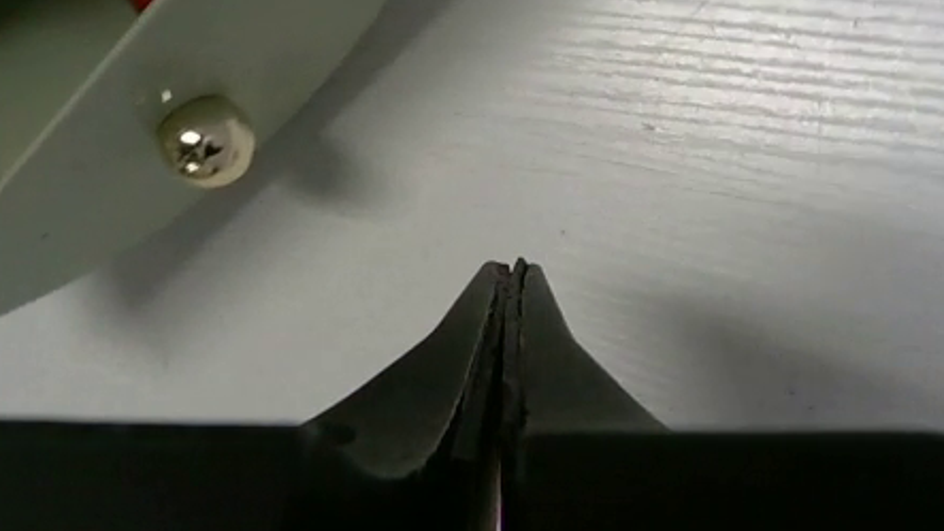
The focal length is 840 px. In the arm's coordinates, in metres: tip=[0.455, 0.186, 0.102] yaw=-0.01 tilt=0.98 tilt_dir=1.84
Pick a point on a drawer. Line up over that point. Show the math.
Drawer: at (20, 88)
Going straight down, the gripper lands at: (640, 264)
Offset right in the image ≈ -0.195 m
Offset up in the image ≈ 0.051 m
Image right, in the arm's axes = (cos(yaw), sin(yaw)) = (cos(-0.01), sin(-0.01)) = (1.000, -0.010)
Image up, in the arm's axes = (-sin(yaw), cos(yaw)) = (0.010, 1.000)
Move = offset right × image right + offset up × image up = -0.195 × (1.000, -0.010) + 0.051 × (0.010, 1.000) = (-0.194, 0.053) m
New position = tip + move = (0.455, 0.186) + (-0.194, 0.053) = (0.261, 0.239) m
Length of the move = √((-0.194)² + 0.053²) = 0.201 m
Lined up before moving (within 0.02 m)? 0.201 ≥ 0.02, so no
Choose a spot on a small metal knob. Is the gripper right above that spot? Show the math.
Small metal knob: at (209, 141)
Going straight down, the gripper lands at: (640, 264)
Offset right in the image ≈ -0.090 m
Offset up in the image ≈ 0.029 m
Image right, in the arm's axes = (cos(yaw), sin(yaw)) = (cos(-0.01), sin(-0.01)) = (1.000, -0.010)
Image up, in the arm's axes = (-sin(yaw), cos(yaw)) = (0.010, 1.000)
Move = offset right × image right + offset up × image up = -0.090 × (1.000, -0.010) + 0.029 × (0.010, 1.000) = (-0.090, 0.030) m
New position = tip + move = (0.455, 0.186) + (-0.090, 0.030) = (0.365, 0.216) m
Length of the move = √((-0.090)² + 0.030²) = 0.095 m
Lined up (within 0.02 m)? 0.095 ≥ 0.02, so no
